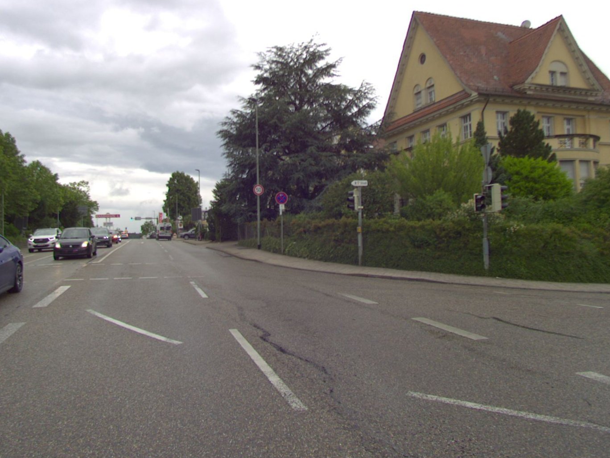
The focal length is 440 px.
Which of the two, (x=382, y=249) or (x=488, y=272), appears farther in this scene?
(x=382, y=249)

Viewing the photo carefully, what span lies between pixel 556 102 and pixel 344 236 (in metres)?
21.4

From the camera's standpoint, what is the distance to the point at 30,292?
9544 mm

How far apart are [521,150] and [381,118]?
9153 mm

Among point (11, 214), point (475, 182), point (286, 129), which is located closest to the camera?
point (475, 182)

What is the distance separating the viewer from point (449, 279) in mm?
13947

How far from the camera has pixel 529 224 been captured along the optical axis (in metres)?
15.8

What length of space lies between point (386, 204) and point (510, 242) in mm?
5354

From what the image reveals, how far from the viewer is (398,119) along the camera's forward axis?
3639 cm

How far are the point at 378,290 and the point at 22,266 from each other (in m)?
8.58

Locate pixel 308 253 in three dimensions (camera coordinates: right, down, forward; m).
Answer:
(0.12, 1.05, 20.13)

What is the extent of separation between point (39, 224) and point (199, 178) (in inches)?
865

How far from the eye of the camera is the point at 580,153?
98.9ft

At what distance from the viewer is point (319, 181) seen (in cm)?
3151

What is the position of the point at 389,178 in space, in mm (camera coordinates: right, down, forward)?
(3739, -2182, 20358)

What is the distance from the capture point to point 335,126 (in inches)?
1251

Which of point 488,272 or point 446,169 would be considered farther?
point 446,169

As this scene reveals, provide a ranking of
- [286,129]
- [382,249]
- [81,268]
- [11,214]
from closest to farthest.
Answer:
[81,268]
[382,249]
[286,129]
[11,214]

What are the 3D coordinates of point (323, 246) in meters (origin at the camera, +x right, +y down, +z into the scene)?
(0.75, 0.72, 19.33)

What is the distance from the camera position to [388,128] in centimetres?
3258

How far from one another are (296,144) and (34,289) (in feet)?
72.5

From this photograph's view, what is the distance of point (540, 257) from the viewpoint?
15.6 meters

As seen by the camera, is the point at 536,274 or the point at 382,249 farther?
the point at 382,249
